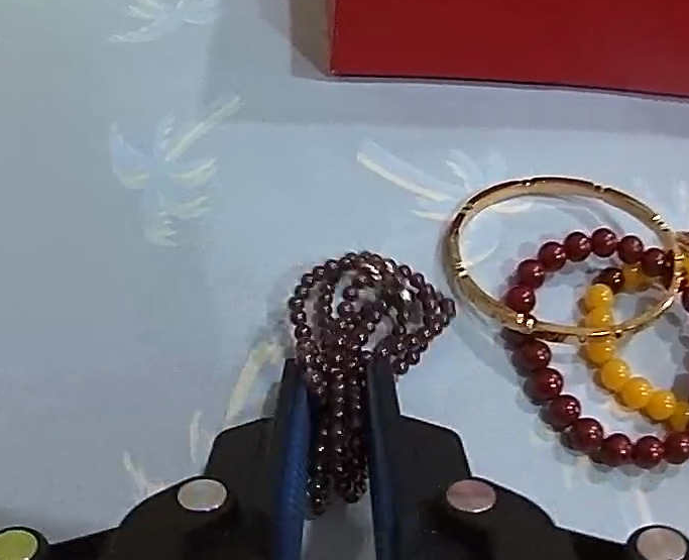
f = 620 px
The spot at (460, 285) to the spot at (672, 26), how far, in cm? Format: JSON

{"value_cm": 11.7}

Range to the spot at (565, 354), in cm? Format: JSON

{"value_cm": 14.5}

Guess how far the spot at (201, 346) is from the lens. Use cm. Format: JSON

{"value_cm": 13.8}

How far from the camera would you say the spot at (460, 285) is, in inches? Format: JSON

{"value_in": 5.8}

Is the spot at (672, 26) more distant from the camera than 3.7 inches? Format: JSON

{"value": true}

